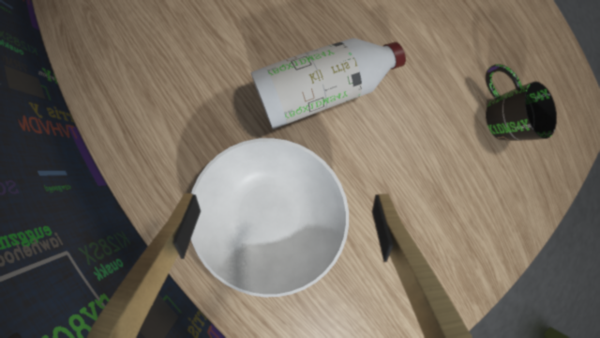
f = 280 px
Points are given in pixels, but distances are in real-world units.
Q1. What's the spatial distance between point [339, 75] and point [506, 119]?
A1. Roughly 227 millimeters.

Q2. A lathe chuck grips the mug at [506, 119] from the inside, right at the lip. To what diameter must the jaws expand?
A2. Roughly 70 millimeters.

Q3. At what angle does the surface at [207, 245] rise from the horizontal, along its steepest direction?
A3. Roughly 59°.

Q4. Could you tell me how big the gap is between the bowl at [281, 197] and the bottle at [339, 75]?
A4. Roughly 13 millimeters.

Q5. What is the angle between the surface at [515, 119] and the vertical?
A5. Roughly 2°.

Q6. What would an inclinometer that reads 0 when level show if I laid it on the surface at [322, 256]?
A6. Roughly 58°.

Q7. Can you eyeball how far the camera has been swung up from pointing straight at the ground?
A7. Roughly 4°.

